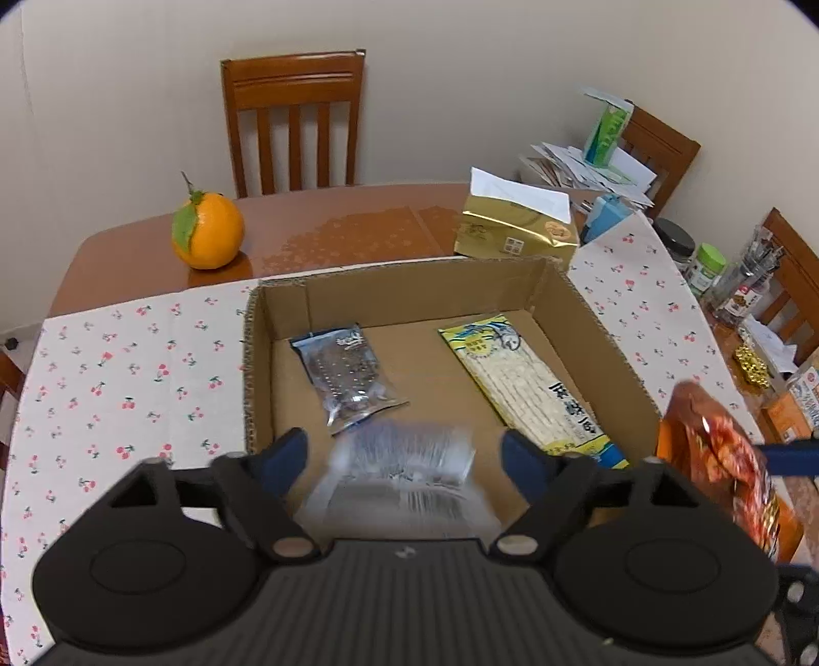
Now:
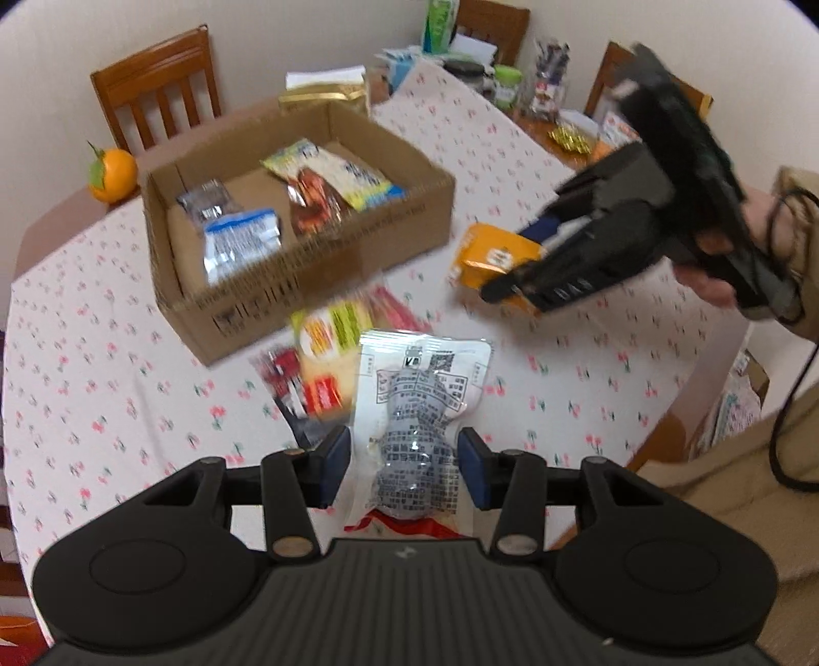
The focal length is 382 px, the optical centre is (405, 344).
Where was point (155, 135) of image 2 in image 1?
[276, 157]
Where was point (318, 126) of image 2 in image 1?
[516, 286]
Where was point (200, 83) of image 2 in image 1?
[341, 115]
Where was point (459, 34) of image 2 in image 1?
[619, 146]
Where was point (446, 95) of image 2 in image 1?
[650, 270]
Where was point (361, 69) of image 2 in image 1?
[566, 200]
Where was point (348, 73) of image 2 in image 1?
[553, 200]
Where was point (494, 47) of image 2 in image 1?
[652, 174]
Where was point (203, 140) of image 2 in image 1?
[340, 217]
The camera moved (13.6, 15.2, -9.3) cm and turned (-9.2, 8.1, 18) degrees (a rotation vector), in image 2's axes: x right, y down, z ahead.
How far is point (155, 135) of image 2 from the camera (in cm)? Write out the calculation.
Match in image 1: (276, 157)
Lens distortion: too large to triangulate
Depth ≈ 88.1 cm
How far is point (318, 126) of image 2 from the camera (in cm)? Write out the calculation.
Match in image 1: (516, 286)
Lens distortion: too large to triangulate
Depth ≈ 42.2 cm
